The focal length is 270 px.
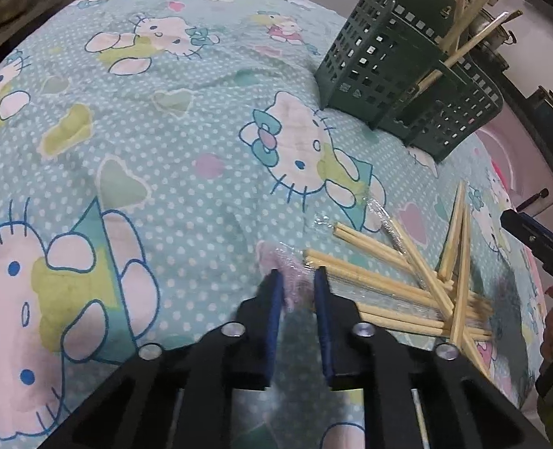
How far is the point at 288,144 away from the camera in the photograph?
0.565ft

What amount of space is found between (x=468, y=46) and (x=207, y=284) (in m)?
0.305

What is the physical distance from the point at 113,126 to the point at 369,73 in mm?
195

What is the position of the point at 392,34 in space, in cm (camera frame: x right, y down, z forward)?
(8.6, -14.5, 15.4)

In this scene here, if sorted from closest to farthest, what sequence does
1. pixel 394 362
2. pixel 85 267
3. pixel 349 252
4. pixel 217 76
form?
pixel 394 362 → pixel 85 267 → pixel 349 252 → pixel 217 76

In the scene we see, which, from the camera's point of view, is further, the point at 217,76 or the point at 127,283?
the point at 217,76

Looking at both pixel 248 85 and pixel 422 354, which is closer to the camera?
pixel 422 354

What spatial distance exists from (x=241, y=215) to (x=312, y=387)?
0.293 feet

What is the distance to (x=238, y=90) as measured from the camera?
18.1 centimetres

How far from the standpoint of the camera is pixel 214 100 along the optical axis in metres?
0.166

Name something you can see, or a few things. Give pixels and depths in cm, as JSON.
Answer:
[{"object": "dark green slotted utensil holder", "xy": [398, 77], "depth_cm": 18.9}]

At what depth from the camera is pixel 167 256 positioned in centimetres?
10.9

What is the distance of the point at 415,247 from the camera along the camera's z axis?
0.168 metres

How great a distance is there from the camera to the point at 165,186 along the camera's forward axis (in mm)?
124

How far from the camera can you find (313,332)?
0.393 ft

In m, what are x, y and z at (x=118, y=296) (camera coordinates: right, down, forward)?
(-0.064, 0.029, 0.092)

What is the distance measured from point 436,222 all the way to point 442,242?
0.068 ft

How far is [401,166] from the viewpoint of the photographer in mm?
225
